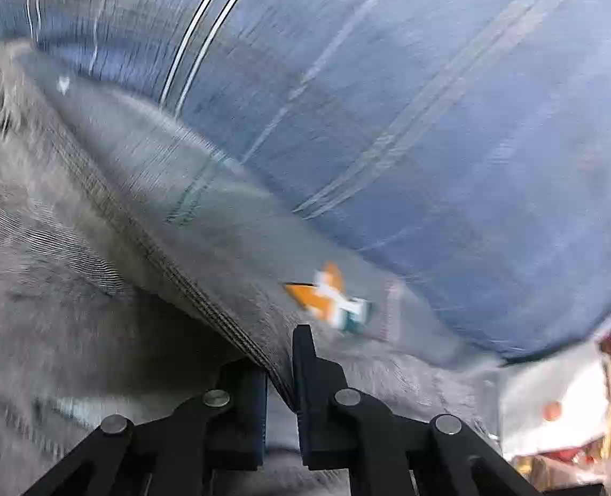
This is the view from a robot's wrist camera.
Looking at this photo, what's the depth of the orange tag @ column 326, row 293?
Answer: About 27.9 cm from the camera.
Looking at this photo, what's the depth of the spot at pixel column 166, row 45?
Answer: About 17.9 cm from the camera.
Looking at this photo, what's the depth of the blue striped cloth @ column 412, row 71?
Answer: About 18.9 cm from the camera.
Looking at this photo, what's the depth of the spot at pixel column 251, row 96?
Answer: About 21.1 cm from the camera.
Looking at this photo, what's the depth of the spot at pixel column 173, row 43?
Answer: About 17.8 cm from the camera.
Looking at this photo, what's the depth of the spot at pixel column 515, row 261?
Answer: About 30.8 cm from the camera.
